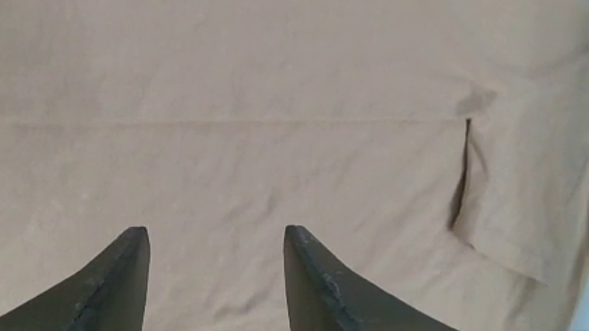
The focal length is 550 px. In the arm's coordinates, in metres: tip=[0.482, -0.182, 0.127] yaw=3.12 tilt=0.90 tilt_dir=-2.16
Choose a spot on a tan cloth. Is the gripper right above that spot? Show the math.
Tan cloth: pixel (44, 44)
Spot straight below the gripper: (73, 182)
Offset right in the image ≈ -0.011 m
Offset up in the image ≈ 0.058 m
Image right, in the arm's axes = (cos(yaw), sin(yaw)) = (cos(3.12), sin(3.12)) = (-1.000, 0.022)
Image up, in the arm's axes = (-sin(yaw), cos(yaw)) = (-0.022, -1.000)
Move = offset right × image right + offset up × image up = -0.011 × (-1.000, 0.022) + 0.058 × (-0.022, -1.000) = (0.010, -0.058) m
Goal = tip + move = (0.482, -0.182) + (0.010, -0.058) = (0.492, -0.240) m
Length of the move = √(0.010² + (-0.058)²) = 0.059 m
Lined up (within 0.02 m)? 0.059 ≥ 0.02, so no
